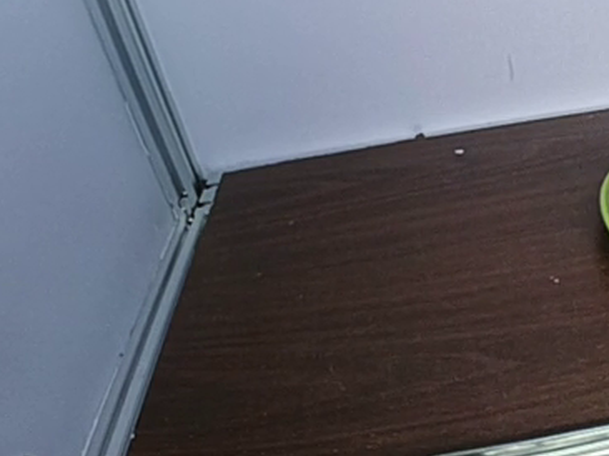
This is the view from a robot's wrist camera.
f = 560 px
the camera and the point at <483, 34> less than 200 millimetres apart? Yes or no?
No.
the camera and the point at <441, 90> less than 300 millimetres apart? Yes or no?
No.
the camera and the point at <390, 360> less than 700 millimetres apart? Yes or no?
Yes.
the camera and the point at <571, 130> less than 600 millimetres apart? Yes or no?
Yes.
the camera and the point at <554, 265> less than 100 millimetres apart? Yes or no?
No.
